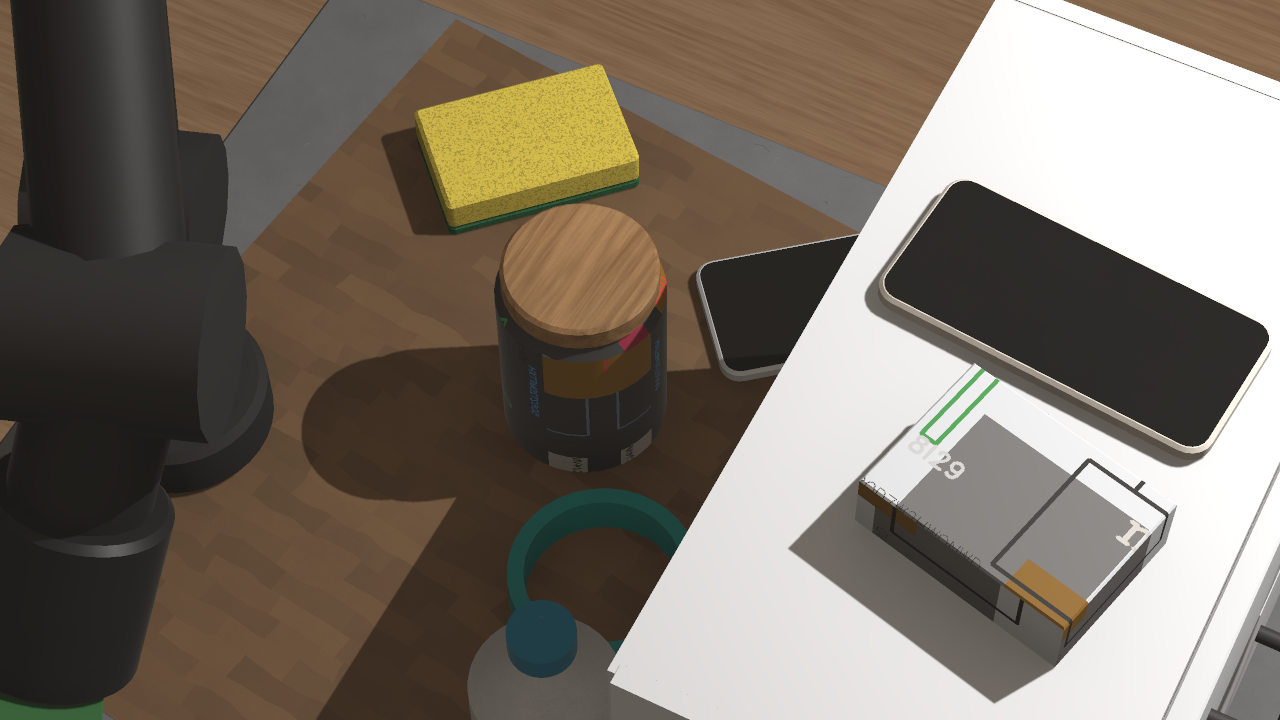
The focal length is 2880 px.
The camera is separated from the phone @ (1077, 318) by 1.13 metres.
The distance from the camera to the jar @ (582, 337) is 1.33 metres.
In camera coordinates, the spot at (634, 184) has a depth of 1.53 metres.
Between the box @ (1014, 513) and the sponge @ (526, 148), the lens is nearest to the box.
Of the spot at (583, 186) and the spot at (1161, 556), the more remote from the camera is the spot at (583, 186).
